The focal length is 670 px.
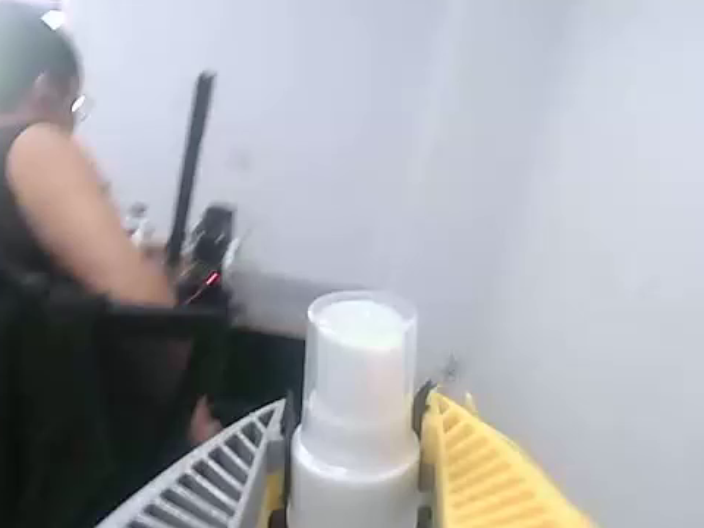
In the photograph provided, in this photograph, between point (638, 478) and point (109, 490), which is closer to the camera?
point (109, 490)

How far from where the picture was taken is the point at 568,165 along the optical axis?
4.579ft

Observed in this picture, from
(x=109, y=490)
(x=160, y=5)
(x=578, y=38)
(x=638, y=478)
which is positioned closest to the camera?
(x=109, y=490)

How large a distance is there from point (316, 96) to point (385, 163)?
0.310 metres

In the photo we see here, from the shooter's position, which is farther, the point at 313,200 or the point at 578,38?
the point at 313,200

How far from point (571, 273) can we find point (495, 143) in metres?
0.504

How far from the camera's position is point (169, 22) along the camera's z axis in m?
2.105

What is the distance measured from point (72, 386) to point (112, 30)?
5.741 ft

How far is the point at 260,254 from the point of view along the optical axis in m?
2.236

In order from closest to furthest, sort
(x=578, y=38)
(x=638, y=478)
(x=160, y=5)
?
(x=638, y=478) < (x=578, y=38) < (x=160, y=5)

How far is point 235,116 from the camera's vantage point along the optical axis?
2165 millimetres

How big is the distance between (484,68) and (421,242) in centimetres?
56.0

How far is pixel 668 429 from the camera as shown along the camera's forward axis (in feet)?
3.415

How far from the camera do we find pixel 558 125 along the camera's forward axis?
145.0 cm

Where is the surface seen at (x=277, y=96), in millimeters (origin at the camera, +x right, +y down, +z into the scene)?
(-237, -537, 2164)

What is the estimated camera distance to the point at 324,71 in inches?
85.00

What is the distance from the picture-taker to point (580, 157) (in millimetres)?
1355

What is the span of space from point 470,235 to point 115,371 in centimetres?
129.2

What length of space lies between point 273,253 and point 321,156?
1.178 feet

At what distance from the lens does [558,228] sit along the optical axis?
4.659 feet

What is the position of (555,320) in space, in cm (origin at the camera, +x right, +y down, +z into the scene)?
(42.7, 11.9, 139.4)

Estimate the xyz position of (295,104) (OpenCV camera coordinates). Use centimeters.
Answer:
(-18.2, -51.2, 217.2)

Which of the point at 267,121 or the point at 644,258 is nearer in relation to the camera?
the point at 644,258
